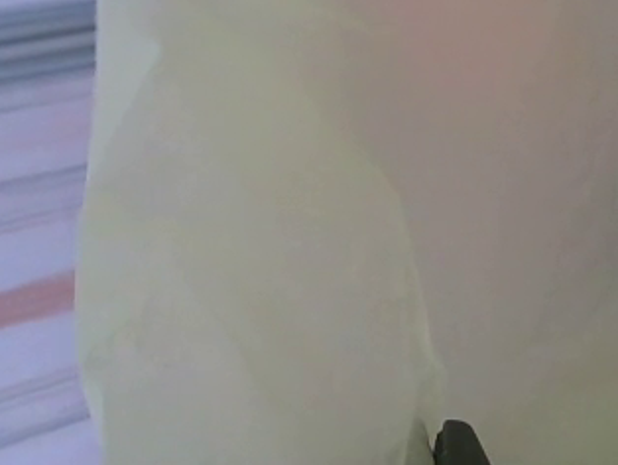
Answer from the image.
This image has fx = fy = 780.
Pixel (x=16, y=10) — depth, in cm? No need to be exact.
Roughly 79 centimeters from the viewpoint.
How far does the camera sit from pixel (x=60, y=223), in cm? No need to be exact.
I'd say 79 centimeters.
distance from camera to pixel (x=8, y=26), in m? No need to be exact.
I'd say 0.81 meters.
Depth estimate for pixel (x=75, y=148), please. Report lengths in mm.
Roughly 804 millimeters from the viewpoint.
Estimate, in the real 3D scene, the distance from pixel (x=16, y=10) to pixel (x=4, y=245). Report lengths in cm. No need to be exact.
About 23 centimeters, straight-line.
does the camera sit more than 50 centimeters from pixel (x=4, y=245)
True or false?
true
